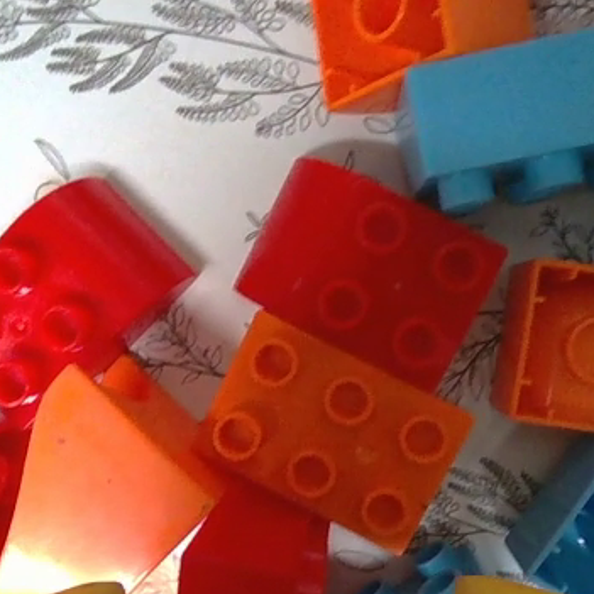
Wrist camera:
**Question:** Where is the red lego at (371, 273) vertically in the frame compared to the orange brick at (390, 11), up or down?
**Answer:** down

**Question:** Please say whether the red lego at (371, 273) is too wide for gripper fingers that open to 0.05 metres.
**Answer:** no

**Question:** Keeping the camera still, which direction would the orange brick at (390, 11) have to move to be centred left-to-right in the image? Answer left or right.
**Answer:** left

